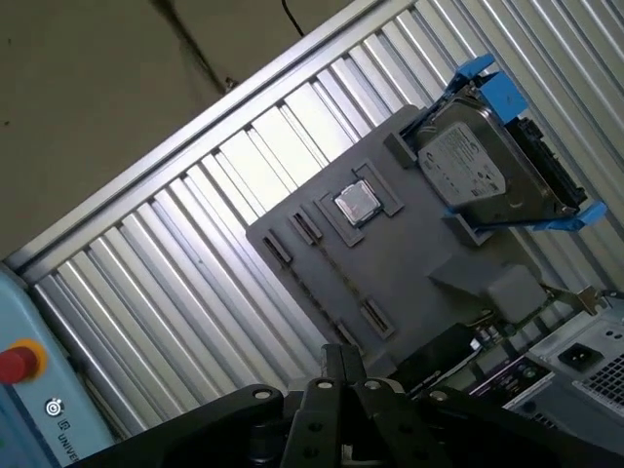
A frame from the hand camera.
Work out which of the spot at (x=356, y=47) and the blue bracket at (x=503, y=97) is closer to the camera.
the blue bracket at (x=503, y=97)
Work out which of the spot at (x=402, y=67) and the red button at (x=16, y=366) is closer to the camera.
the red button at (x=16, y=366)
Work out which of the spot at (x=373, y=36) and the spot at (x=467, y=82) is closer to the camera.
the spot at (x=467, y=82)
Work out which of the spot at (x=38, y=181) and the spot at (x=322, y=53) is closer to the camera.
the spot at (x=322, y=53)
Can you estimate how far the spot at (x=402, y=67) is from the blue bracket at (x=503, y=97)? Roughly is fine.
18 centimeters
